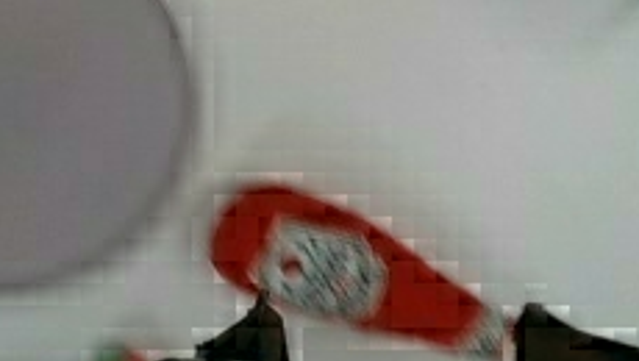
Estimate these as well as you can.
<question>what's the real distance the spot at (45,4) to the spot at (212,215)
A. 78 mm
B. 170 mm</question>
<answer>B.</answer>
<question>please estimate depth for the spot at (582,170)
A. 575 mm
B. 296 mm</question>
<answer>A.</answer>
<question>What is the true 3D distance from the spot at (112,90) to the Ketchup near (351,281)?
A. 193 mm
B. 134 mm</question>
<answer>A.</answer>
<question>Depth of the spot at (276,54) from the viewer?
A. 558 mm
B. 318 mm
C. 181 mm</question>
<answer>A.</answer>
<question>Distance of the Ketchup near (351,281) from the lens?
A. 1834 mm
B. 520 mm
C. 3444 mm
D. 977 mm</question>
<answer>B.</answer>
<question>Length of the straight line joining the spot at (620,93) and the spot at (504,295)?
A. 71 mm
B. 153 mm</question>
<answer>B.</answer>
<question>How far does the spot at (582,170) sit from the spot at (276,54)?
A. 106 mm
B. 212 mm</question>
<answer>B.</answer>
